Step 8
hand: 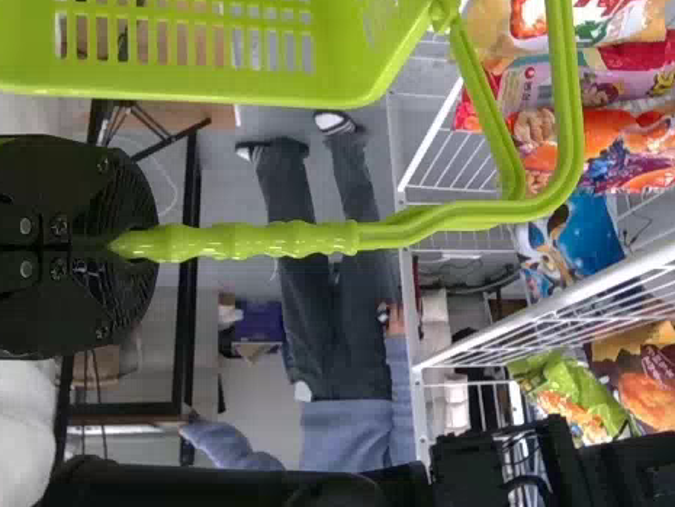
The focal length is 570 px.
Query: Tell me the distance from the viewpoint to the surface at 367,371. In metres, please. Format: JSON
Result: {"answer_m": 1.57}
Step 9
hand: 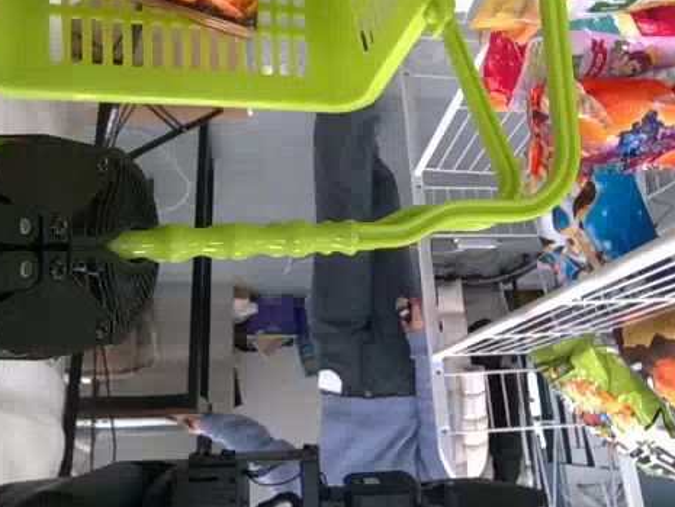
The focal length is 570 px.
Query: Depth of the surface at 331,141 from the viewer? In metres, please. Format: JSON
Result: {"answer_m": 1.51}
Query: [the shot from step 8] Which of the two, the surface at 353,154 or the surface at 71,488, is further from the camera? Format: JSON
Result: {"answer": "surface at 353,154"}
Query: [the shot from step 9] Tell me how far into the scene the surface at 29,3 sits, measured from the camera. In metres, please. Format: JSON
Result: {"answer_m": 0.33}
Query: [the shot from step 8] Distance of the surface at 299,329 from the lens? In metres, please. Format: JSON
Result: {"answer_m": 1.62}
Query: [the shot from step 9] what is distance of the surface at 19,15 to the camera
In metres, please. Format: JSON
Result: {"answer_m": 0.32}
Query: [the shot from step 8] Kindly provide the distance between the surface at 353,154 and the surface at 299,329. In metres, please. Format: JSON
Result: {"answer_m": 0.58}
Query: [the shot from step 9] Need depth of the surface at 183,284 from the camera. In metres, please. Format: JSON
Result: {"answer_m": 4.33}
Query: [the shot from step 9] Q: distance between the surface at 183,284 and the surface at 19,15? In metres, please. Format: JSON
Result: {"answer_m": 4.13}
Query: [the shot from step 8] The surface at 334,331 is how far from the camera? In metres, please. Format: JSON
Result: {"answer_m": 1.62}
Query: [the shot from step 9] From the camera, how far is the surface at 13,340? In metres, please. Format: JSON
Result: {"answer_m": 0.13}
